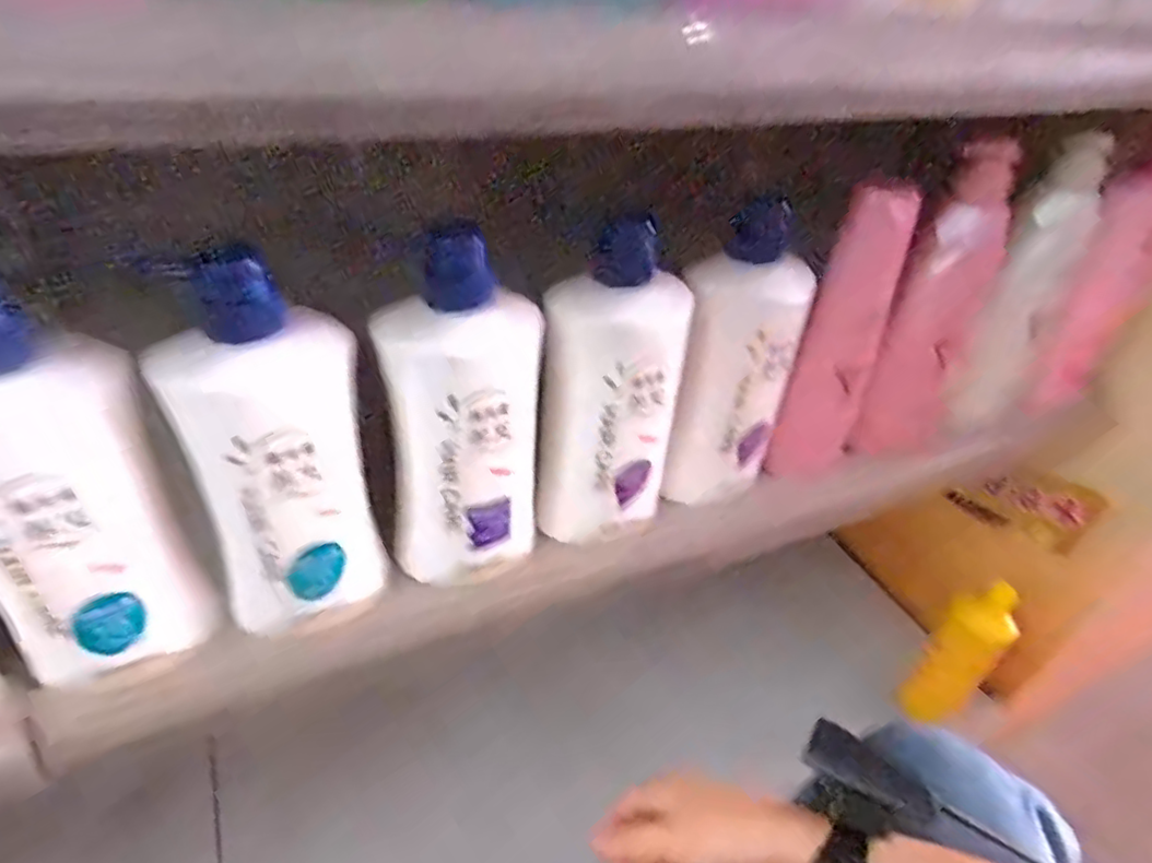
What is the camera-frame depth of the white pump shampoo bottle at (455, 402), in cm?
38.1
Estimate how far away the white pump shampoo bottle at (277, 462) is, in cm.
35.1
